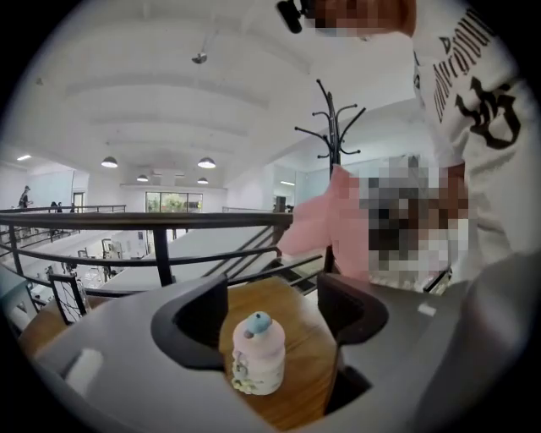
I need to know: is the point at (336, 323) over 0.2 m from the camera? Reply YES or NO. NO.
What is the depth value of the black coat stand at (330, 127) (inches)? It's roughly 21.3 in from the lens.
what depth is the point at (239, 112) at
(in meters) About 2.762 m from the camera.
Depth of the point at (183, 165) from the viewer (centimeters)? About 486.5 cm from the camera.
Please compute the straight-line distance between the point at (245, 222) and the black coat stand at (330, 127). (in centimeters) Close to 67.3 cm.
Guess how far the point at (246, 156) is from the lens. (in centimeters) Close to 368.6 cm.
